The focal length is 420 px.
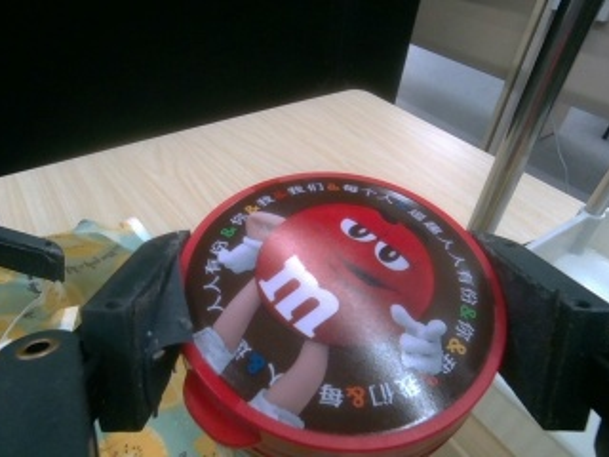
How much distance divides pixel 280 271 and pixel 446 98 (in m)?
2.192

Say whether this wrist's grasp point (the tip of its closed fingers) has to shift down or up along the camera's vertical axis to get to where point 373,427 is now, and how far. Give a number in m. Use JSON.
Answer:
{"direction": "down", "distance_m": 0.025}

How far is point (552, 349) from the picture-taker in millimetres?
72

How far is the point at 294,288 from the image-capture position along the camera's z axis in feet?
0.264

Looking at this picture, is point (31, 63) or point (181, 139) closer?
point (181, 139)

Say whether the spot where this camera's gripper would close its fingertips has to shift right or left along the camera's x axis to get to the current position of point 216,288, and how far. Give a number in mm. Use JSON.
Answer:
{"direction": "left", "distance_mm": 22}

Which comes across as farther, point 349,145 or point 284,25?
point 284,25

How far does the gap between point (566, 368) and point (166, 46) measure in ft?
3.350

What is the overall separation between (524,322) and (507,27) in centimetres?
167.8

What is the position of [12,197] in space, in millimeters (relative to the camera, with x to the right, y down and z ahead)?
(-278, -30, 381)

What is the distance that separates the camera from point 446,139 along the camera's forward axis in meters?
0.538

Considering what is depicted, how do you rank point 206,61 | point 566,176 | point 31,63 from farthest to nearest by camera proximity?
point 566,176 > point 206,61 > point 31,63

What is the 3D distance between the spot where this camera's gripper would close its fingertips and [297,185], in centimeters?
2.0

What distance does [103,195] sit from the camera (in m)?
0.396

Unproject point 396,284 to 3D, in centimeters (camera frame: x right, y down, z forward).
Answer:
(1.8, 1.1, 8.3)

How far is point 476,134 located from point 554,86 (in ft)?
5.895

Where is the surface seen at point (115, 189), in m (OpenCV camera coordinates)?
(-0.189, -0.039, 0.405)

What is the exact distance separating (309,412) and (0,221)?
398mm

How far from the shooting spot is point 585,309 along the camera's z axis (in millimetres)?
68

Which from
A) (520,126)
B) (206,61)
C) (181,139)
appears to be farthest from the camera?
(206,61)

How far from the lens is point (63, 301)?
0.248 meters

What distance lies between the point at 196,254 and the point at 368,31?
1351mm

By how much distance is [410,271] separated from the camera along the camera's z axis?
0.281ft

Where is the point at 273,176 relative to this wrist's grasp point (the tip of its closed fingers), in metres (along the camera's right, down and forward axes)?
(-0.038, -0.062, 0.330)

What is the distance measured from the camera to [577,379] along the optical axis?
0.072 m

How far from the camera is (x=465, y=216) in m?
0.417

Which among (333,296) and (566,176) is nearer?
(333,296)
